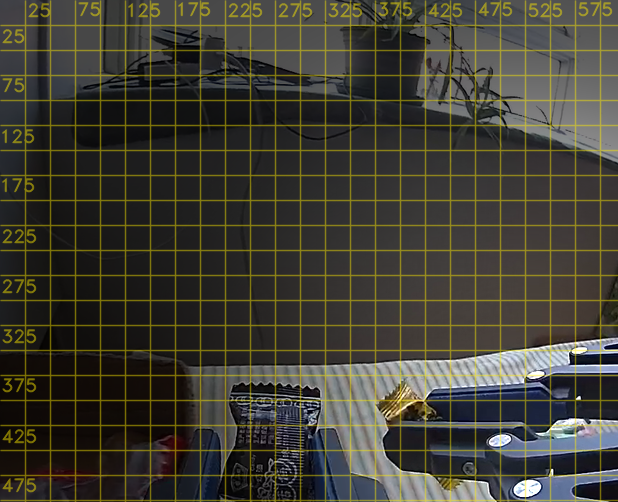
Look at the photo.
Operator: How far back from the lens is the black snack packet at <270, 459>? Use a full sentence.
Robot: In camera coordinates, the black snack packet at <270, 459> has a depth of 10.8 cm.
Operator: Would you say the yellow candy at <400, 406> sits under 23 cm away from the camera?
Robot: Yes
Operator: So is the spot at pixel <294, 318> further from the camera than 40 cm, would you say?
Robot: Yes
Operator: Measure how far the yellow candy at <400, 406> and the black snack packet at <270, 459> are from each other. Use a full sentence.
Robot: Measured in 3D, the distance from the yellow candy at <400, 406> to the black snack packet at <270, 459> is 6.3 cm.
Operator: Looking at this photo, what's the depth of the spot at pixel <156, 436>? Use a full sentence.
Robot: The spot at pixel <156, 436> lies at roughly 24.5 cm from the camera.
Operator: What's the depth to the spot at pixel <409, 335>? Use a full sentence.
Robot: The camera is separated from the spot at pixel <409, 335> by 77.8 cm.
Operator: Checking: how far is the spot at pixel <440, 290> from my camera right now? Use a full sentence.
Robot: Seen from the camera, the spot at pixel <440, 290> lies at a depth of 75.8 cm.
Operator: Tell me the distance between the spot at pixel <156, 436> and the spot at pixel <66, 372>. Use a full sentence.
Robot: The actual distance between the spot at pixel <156, 436> and the spot at pixel <66, 372> is close to 7.0 cm.
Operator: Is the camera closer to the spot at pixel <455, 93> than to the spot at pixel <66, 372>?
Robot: No
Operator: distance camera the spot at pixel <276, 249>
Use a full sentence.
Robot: The spot at pixel <276, 249> has a depth from the camera of 65.6 cm.
